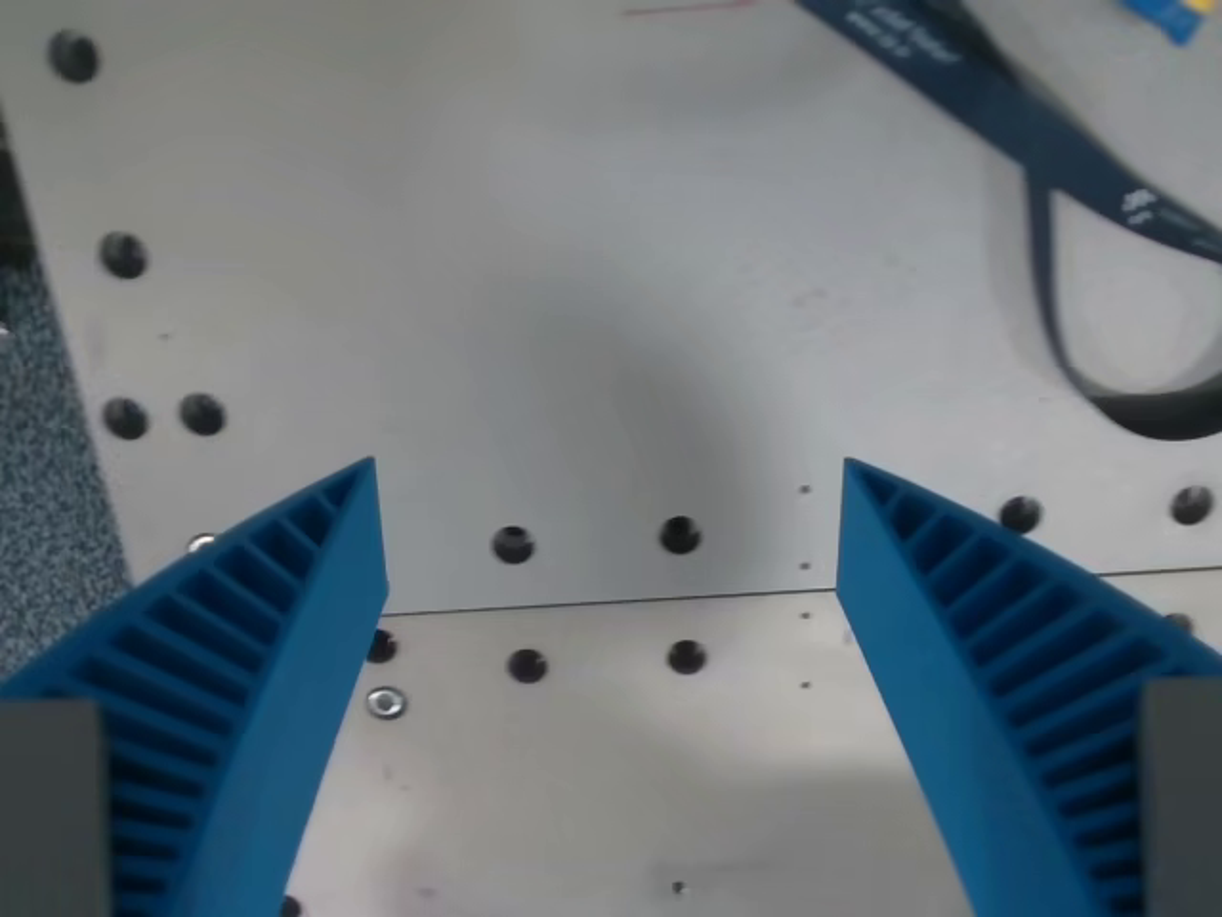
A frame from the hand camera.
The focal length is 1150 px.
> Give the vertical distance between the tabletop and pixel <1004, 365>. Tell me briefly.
It's 0.0 cm up.
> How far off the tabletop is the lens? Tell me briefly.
The camera is at 42.8 cm.
